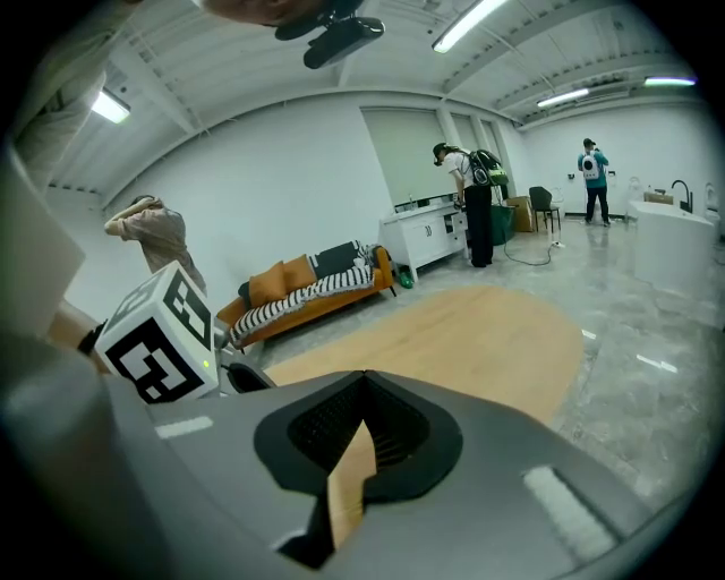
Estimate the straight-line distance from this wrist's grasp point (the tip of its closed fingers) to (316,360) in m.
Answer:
0.419

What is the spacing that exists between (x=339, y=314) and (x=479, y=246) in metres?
1.680

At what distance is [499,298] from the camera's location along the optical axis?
45.0cm

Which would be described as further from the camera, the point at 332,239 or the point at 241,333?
the point at 332,239

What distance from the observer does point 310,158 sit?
5.569 ft

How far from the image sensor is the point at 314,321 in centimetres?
177.9

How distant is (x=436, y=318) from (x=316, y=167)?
2142 millimetres

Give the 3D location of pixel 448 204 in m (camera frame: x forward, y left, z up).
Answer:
(1.840, -1.014, 1.018)

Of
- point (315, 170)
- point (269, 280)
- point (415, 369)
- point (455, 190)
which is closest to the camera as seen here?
point (415, 369)

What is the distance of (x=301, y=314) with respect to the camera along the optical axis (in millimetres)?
1416

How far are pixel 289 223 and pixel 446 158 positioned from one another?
6.091 ft

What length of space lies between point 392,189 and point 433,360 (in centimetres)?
245.3

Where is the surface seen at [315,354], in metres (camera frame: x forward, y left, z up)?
(0.498, 0.153, -0.206)

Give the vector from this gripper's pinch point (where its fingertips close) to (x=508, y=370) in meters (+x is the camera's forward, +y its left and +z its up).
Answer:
(0.139, -0.277, -0.104)

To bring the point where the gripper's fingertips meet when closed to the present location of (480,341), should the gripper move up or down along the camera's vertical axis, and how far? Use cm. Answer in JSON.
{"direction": "down", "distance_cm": 7.1}

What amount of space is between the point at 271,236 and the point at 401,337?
193.1 cm

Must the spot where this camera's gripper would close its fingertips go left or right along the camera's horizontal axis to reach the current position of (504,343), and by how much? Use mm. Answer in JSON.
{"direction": "right", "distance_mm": 314}

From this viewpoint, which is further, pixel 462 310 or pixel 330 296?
pixel 330 296

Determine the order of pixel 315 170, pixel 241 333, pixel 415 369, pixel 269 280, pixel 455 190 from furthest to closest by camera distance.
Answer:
pixel 455 190 > pixel 315 170 > pixel 269 280 > pixel 241 333 > pixel 415 369

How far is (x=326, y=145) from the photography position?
170.7 centimetres

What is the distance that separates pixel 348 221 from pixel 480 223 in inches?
59.25

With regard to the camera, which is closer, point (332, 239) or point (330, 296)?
point (330, 296)

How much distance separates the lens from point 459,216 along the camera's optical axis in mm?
1817

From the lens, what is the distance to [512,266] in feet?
4.820

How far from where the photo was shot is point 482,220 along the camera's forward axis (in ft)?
4.894

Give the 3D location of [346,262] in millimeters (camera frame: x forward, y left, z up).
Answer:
(1994, 223, 303)

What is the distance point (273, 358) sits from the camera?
4.322 ft
